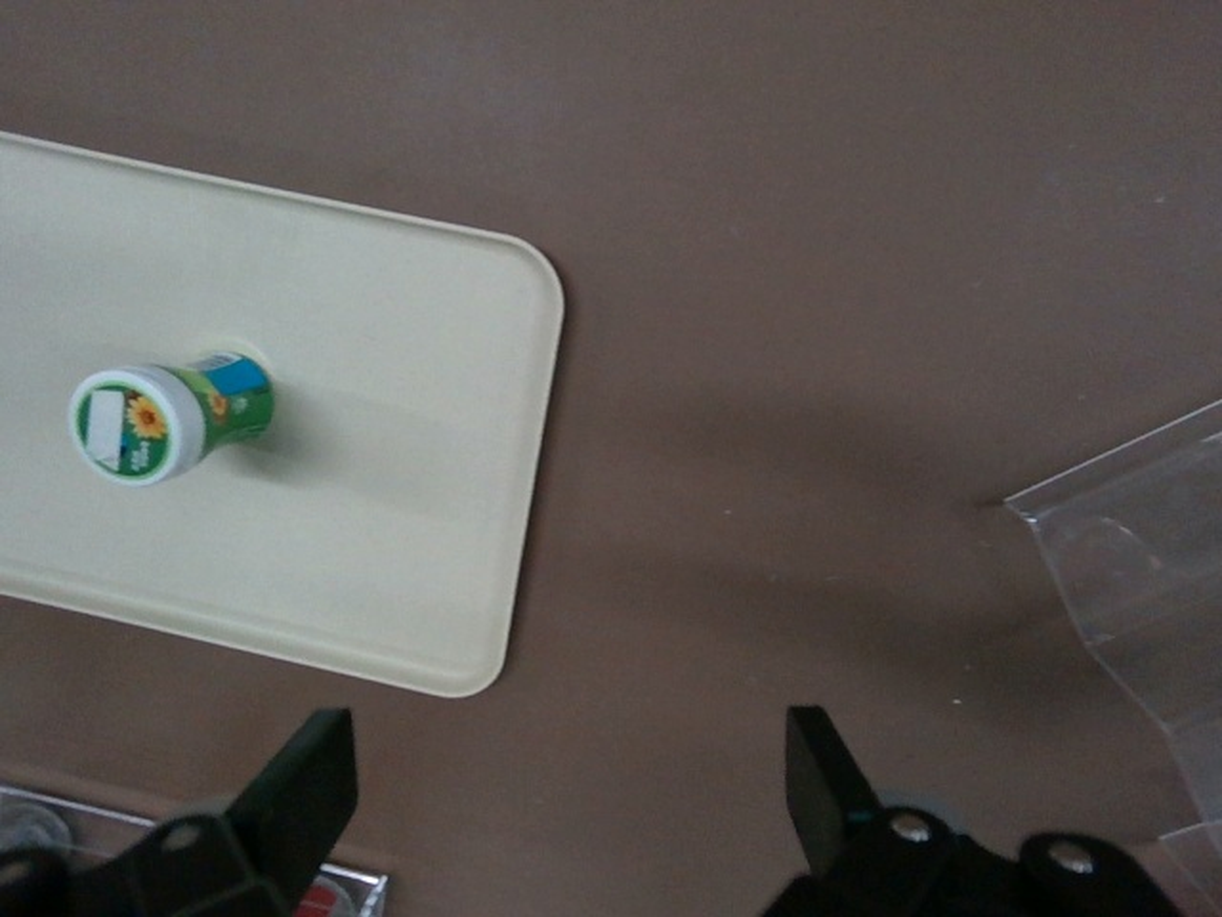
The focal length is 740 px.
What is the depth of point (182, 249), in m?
0.39
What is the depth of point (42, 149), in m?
0.38
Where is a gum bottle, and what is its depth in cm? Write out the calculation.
Pixel: (165, 421)
Edge pixels: (167, 367), (181, 473)
Size in pixels = √((181 − 167)² + (473 − 367)²) = 107 px
True size ≈ 4.9 cm
Depth = focal length × true size ÷ size in pixels = 740 × 4.9 ÷ 107 = 33.9 cm
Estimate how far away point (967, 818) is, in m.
0.44
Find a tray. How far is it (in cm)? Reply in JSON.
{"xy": [401, 574], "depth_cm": 42.6}
